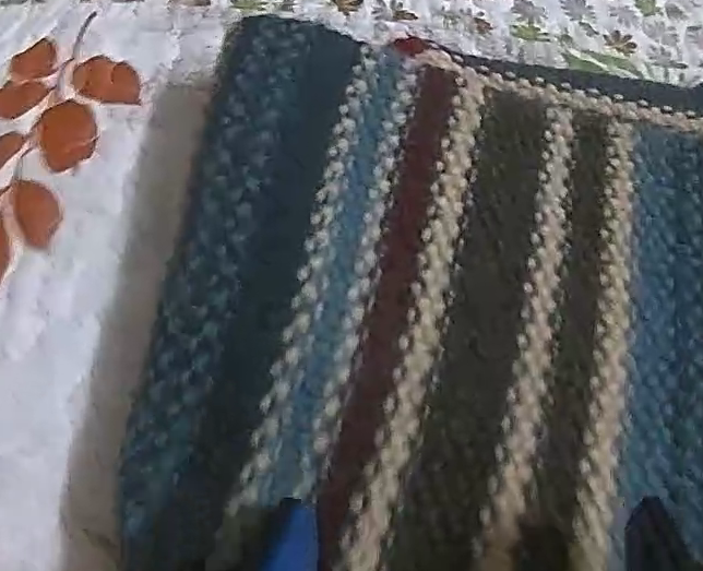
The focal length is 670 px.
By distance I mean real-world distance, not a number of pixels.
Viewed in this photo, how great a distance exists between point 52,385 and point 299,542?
79mm

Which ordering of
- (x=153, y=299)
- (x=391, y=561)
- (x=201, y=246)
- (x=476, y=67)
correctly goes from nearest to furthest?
(x=391, y=561), (x=201, y=246), (x=153, y=299), (x=476, y=67)

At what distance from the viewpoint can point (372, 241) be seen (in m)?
0.15

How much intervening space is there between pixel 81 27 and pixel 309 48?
10.1cm

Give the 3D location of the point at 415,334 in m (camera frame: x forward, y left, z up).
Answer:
(0.143, -0.014, -0.010)

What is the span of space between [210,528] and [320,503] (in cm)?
2.2

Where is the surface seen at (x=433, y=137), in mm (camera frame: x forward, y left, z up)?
(167, -20, 38)

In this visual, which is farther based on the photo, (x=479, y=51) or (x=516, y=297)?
(x=479, y=51)

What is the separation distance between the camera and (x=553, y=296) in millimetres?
150

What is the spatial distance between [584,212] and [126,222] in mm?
120

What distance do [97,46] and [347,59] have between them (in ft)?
0.32

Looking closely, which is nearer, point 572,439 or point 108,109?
point 572,439

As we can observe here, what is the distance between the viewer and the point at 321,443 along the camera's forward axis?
0.419ft

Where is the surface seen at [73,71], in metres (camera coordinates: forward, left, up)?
(0.202, 0.094, 0.071)

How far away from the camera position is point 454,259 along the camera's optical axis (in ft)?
0.50

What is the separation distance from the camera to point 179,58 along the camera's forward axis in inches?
8.11

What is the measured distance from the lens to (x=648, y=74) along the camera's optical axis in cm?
21.2

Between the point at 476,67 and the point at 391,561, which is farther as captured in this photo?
the point at 476,67

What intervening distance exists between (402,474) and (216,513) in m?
0.04

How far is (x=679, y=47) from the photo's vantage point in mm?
221

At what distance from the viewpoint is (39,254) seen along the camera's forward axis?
0.548 ft

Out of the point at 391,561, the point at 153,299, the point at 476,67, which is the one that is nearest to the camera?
the point at 391,561

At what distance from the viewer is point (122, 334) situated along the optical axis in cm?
15.7
